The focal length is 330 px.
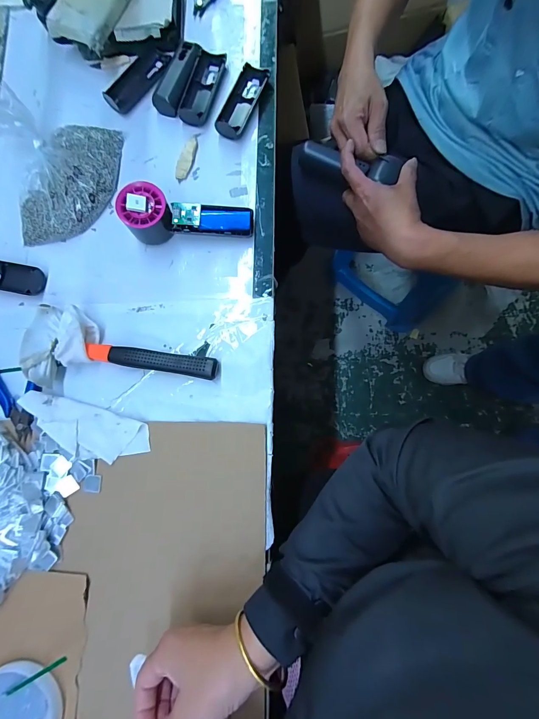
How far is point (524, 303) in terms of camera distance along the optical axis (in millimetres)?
1067

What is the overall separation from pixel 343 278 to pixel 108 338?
0.79 meters

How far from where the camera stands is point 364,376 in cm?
110.1

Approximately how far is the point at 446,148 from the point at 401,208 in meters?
0.17

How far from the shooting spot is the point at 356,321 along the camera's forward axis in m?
1.13

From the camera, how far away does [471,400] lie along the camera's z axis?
105.0 cm

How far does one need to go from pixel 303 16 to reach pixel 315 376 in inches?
40.00

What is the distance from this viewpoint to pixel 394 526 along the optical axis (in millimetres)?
288

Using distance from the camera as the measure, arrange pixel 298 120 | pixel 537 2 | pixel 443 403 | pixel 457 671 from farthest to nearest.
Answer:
pixel 443 403 → pixel 298 120 → pixel 537 2 → pixel 457 671

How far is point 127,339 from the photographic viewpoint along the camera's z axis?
414 mm

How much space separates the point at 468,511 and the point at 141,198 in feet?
1.39

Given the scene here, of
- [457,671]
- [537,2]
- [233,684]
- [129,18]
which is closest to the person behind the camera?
[457,671]

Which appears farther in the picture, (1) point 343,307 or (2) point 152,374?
(1) point 343,307

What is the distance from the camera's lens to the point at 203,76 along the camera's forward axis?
45.3cm

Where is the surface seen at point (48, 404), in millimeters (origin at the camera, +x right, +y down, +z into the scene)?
(-270, 55, 402)

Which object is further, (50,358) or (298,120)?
(298,120)

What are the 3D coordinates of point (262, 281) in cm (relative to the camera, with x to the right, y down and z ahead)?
(-0.9, -9.9, 41.8)

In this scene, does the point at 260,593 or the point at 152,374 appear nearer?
the point at 260,593

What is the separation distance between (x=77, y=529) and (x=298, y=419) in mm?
788

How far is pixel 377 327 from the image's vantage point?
43.96 inches

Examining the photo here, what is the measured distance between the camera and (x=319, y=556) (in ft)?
0.94

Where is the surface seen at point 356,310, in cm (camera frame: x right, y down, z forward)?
(29.7, -16.8, 113.0)

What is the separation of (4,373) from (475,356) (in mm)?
1143
